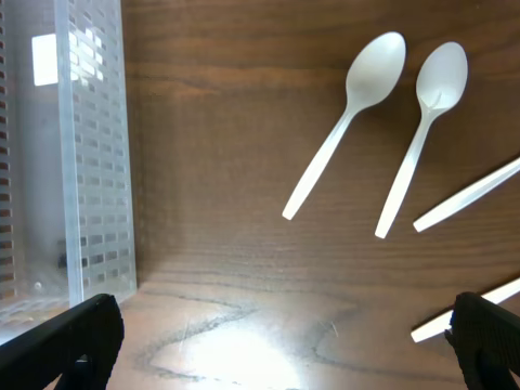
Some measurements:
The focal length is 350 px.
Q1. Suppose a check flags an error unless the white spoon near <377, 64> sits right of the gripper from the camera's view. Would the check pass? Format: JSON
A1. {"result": "yes"}

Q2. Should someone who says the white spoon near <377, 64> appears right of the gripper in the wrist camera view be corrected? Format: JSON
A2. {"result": "no"}

